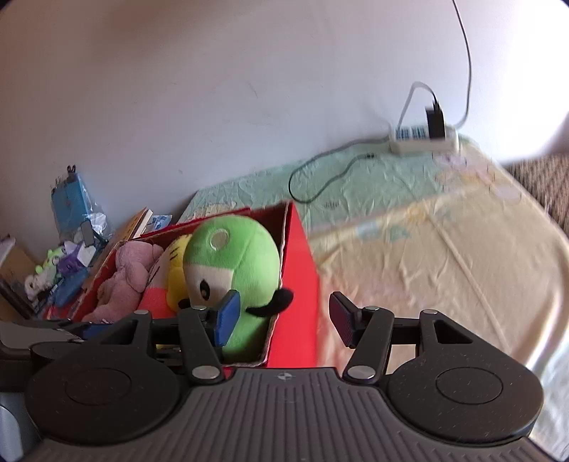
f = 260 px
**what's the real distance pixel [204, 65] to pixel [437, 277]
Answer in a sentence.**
Measured in 3D, the distance from pixel [204, 65] to pixel [437, 277] is 658 millimeters.

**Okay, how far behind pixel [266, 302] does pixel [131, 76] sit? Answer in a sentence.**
Along the optical axis, pixel [131, 76] is offset behind pixel [266, 302] by 368 millimeters.

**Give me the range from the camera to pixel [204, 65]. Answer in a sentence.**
In camera coordinates, pixel [204, 65] has a depth of 541 millimeters.

